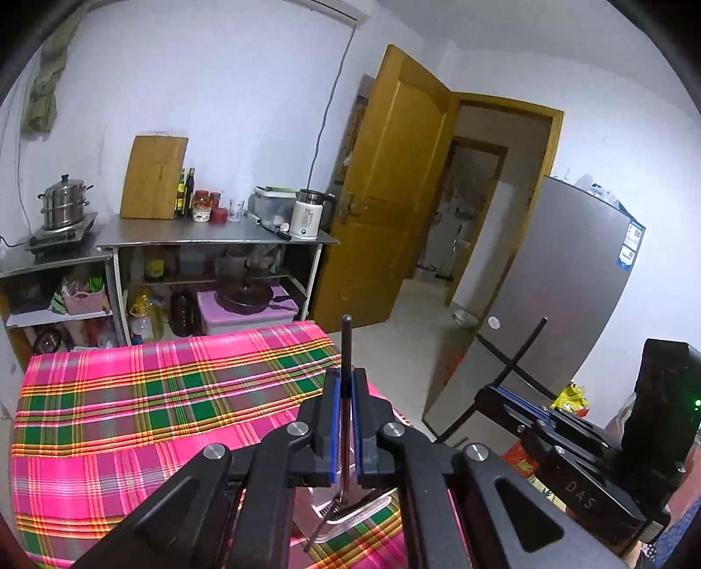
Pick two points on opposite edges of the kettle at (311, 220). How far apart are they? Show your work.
True size ≈ 24.2 cm
Edge pixels: (308, 239), (317, 191)
Apparent size = sqrt((317 - 308)^2 + (239 - 191)^2) = 49 px
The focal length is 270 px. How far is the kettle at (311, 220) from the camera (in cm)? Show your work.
Depth = focal length * true size / apparent size = 270 * 24.2 / 49 = 133.3 cm
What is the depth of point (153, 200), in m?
1.039
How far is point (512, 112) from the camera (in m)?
1.241
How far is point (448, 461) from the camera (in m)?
0.066
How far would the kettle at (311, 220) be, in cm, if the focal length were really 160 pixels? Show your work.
Depth = focal length * true size / apparent size = 160 * 24.2 / 49 = 79.0 cm
